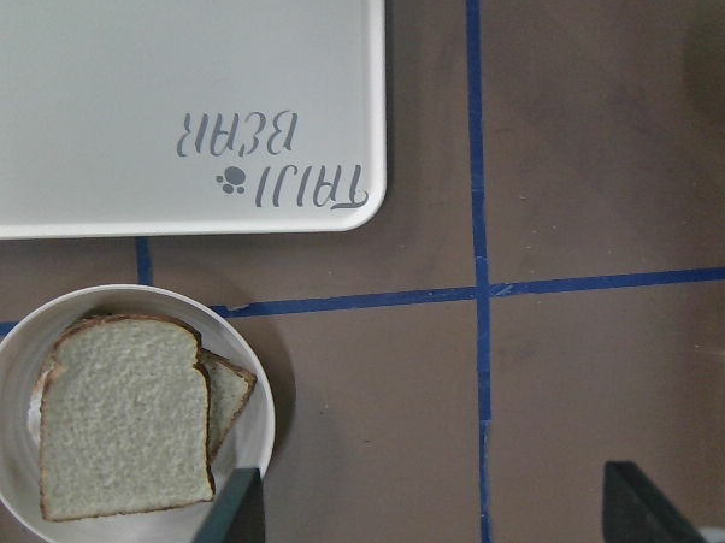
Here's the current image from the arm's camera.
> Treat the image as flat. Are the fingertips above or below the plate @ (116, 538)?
Above.
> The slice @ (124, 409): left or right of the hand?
Left.
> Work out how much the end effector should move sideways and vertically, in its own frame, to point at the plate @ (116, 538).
210 mm left, 161 mm down.
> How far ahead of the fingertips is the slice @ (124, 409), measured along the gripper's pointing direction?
Approximately 201 mm.
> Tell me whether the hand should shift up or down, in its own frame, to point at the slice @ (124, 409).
Down.
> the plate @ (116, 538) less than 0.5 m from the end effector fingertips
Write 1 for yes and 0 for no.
1
